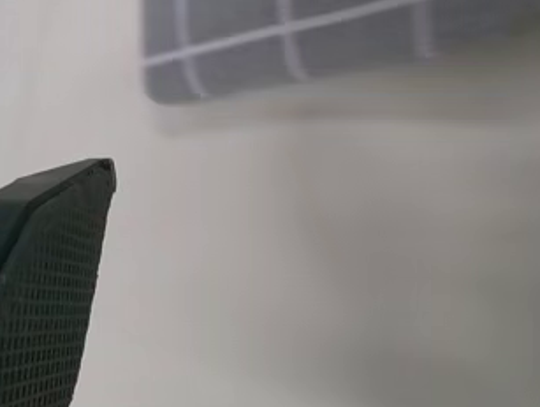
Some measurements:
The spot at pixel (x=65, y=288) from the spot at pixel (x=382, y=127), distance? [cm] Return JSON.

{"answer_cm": 6.7}

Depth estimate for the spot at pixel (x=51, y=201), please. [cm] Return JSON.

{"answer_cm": 8.0}

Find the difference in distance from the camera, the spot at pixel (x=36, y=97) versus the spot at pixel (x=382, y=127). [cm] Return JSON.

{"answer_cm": 14.1}

